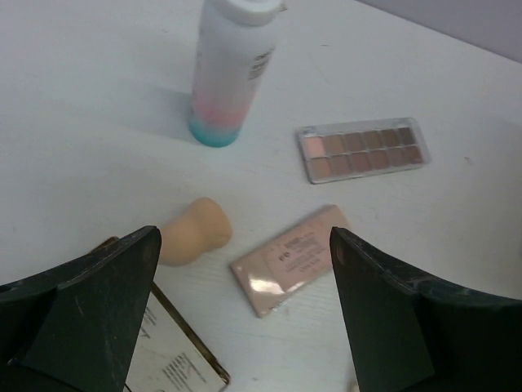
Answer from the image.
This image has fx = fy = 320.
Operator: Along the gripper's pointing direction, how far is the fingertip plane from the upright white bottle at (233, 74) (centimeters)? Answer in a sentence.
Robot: Along the gripper's pointing direction, the upright white bottle at (233, 74) lies ahead of the fingertips by 9 cm.
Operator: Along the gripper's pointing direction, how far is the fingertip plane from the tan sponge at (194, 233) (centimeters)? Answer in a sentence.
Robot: Along the gripper's pointing direction, the tan sponge at (194, 233) lies ahead of the fingertips by 4 cm.
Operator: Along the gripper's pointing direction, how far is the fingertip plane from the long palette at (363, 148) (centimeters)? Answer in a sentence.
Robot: Along the gripper's pointing direction, the long palette at (363, 148) lies ahead of the fingertips by 15 cm.
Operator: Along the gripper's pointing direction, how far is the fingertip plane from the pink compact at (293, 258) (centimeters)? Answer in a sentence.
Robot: Along the gripper's pointing direction, the pink compact at (293, 258) lies ahead of the fingertips by 4 cm.
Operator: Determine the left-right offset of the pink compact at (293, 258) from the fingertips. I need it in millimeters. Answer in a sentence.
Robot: The lateral shift required before the jaws line up with the pink compact at (293, 258) is 35 mm to the right.
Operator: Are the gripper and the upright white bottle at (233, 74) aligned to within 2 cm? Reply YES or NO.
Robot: NO.
